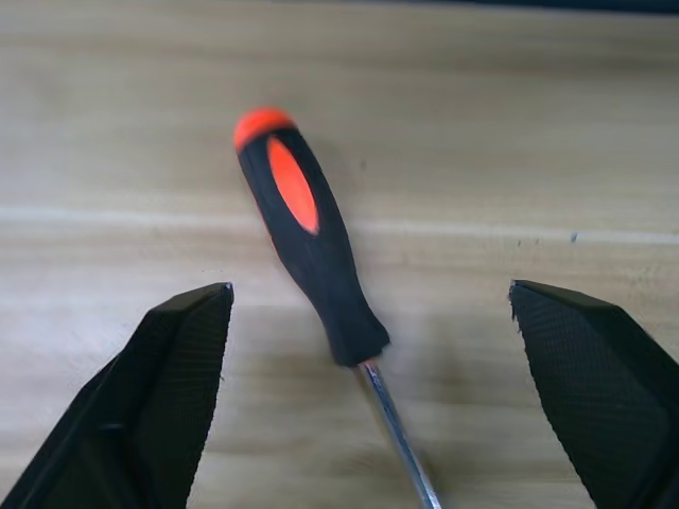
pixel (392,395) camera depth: 0.135 m
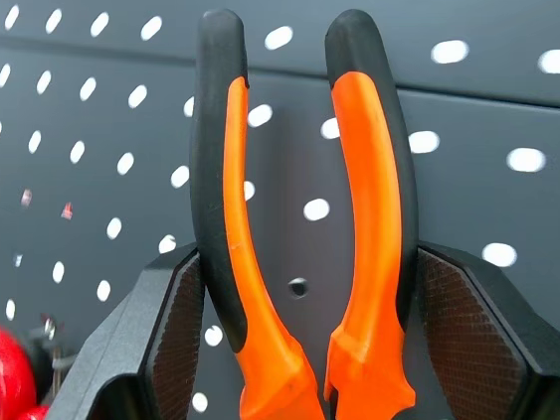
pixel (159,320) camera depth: 0.067 m
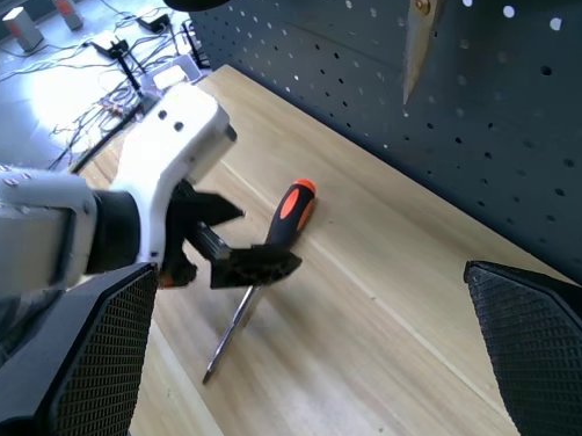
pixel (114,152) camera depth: 0.516 m
